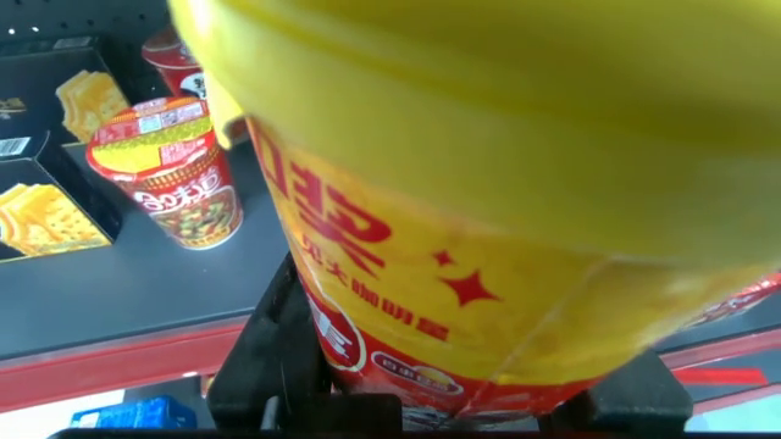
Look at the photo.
How wide do my fingers need to spread to hold the noodle cup?
A) 6.9 centimeters
B) 29.7 centimeters
C) 14.4 centimeters
Answer: A
What's the z-distance of the noodle cup from the camera?
A) 54.8 centimeters
B) 26.8 centimeters
C) 112.2 centimeters
D) 13.1 centimeters
Answer: B
how long the noodle cup in real life
A) 29.5 centimeters
B) 18.9 centimeters
C) 46.2 centimeters
D) 12.1 centimeters
Answer: D
